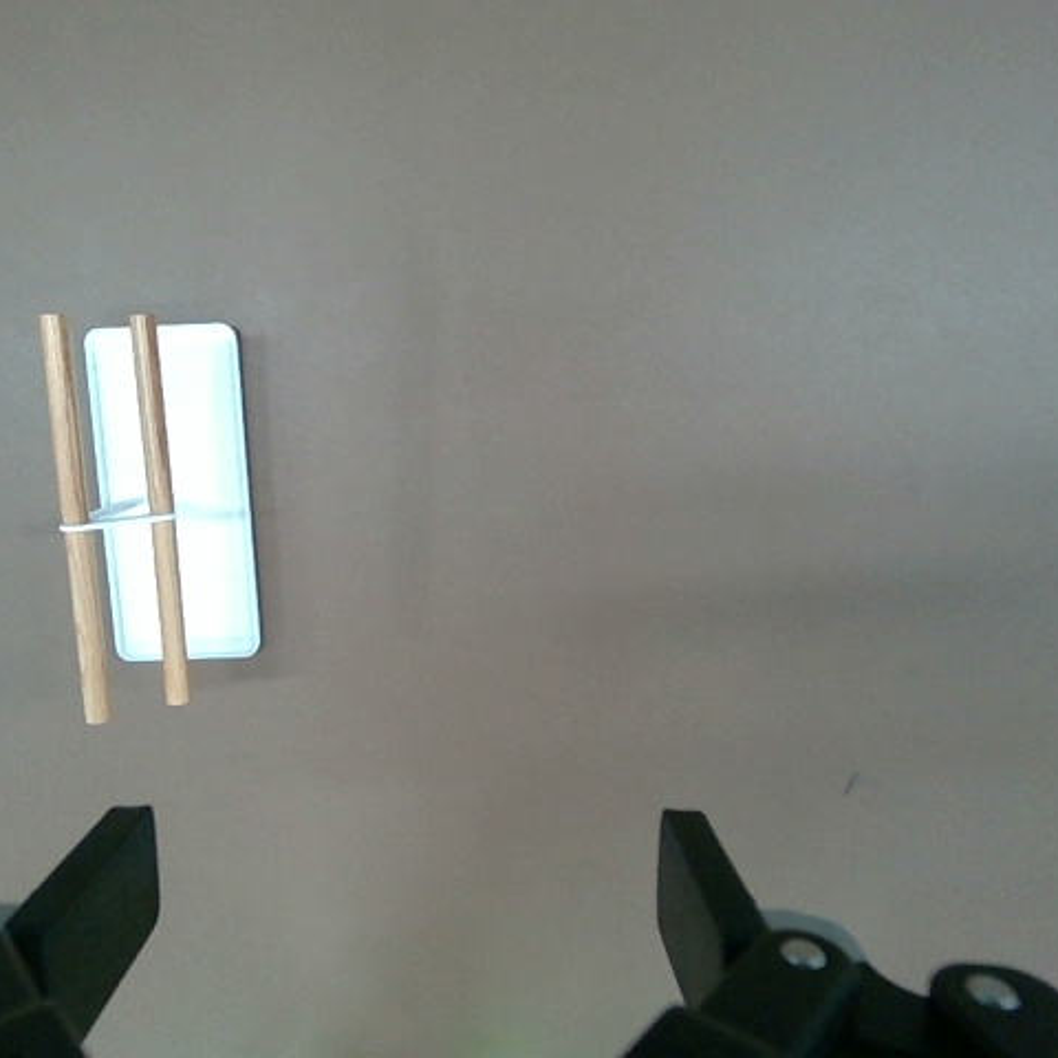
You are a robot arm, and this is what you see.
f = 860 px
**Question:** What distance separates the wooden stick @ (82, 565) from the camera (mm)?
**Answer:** 503 millimetres

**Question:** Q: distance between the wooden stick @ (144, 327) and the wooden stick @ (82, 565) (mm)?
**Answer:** 144 millimetres

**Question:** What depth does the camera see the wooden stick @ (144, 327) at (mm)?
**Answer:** 492 millimetres

